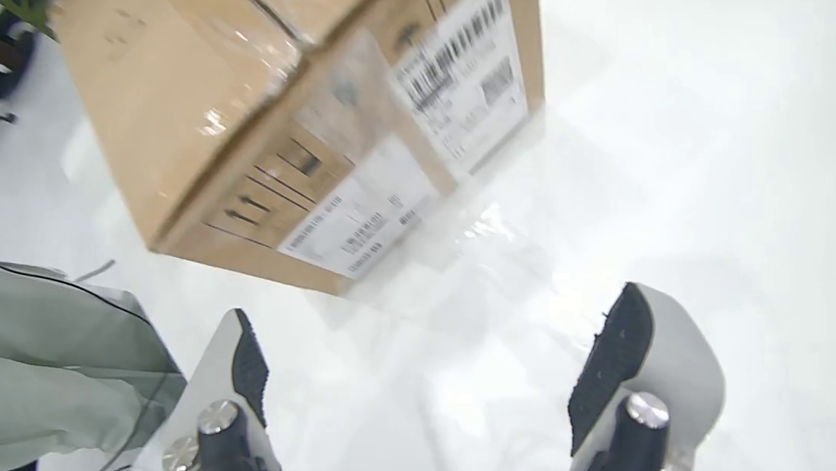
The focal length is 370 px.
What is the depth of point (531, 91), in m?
0.259
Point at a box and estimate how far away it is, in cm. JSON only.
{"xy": [286, 80], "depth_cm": 15.4}
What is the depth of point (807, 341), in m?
0.203
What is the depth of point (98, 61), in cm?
20.9
